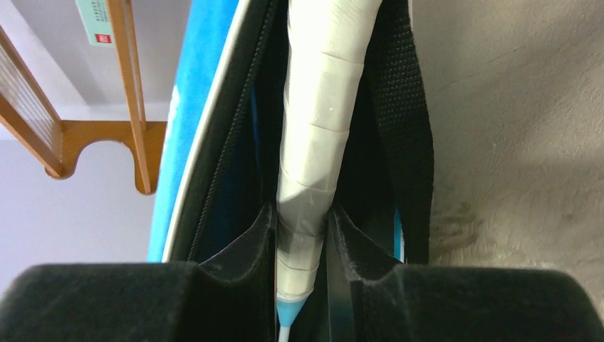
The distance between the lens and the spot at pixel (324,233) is 12.8 cm.
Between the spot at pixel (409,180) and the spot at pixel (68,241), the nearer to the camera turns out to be the spot at pixel (409,180).
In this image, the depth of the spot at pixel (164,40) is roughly 45.8 cm.
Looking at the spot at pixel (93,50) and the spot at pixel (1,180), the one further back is the spot at pixel (1,180).
